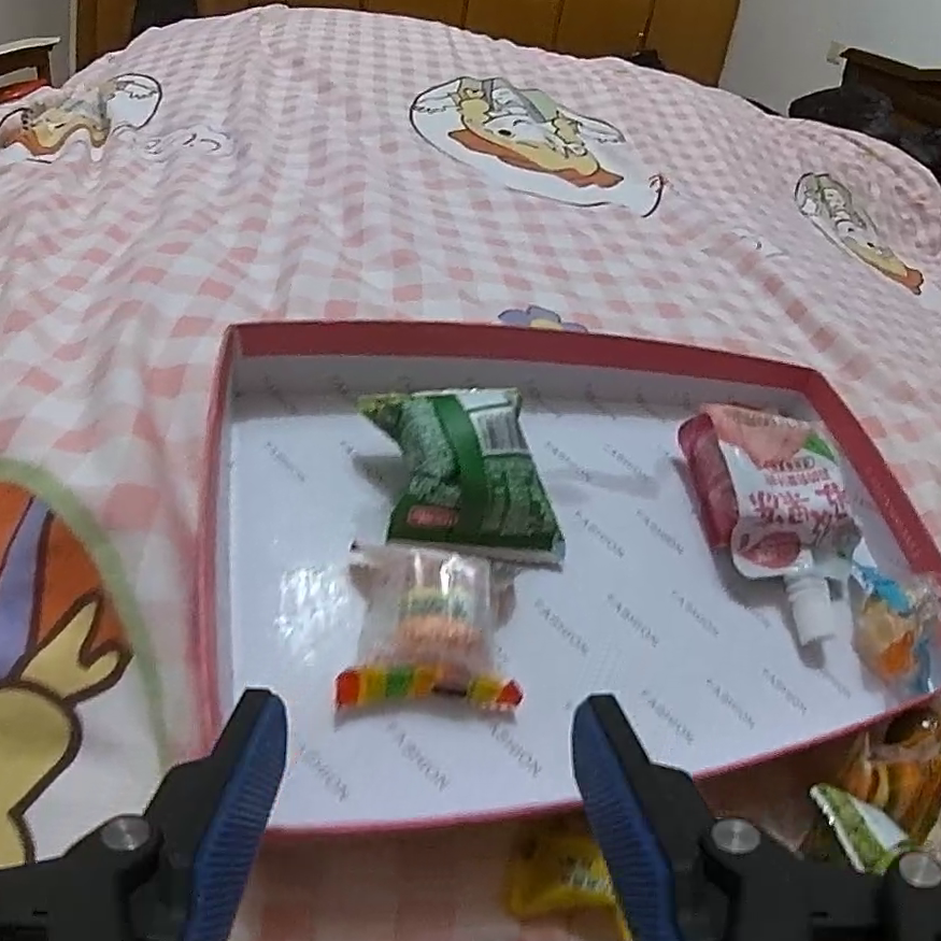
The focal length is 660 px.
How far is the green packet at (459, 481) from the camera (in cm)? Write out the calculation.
True span ≈ 4.4 cm
Endpoints: (397, 495), (535, 465)
Span in the image = √((535 - 397)² + (495 - 465)²) = 141 px
Depth = focal length × true span / span in the image = 660 × 4.4 / 141 = 20.6 cm
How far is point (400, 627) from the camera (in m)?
0.173
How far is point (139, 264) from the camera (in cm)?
28.6
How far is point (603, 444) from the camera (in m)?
0.260
